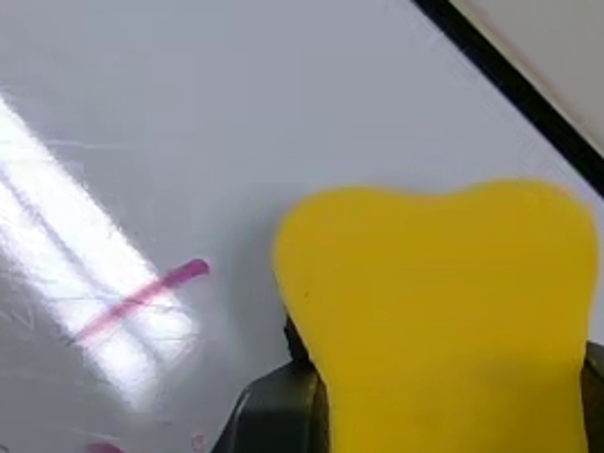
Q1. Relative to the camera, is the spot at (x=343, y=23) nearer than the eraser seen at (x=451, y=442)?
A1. no

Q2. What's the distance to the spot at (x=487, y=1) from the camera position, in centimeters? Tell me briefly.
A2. In this image, the depth of the spot at (x=487, y=1) is roughly 12.0 cm.

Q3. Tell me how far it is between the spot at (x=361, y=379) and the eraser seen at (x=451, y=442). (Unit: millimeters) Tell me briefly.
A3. The Euclidean distance from the spot at (x=361, y=379) to the eraser seen at (x=451, y=442) measures 11 mm.

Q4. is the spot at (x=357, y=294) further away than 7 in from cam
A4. no

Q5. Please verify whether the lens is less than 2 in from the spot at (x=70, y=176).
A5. no

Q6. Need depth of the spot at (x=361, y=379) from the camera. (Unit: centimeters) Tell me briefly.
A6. From where the picture was taken, the spot at (x=361, y=379) is about 9.1 cm away.

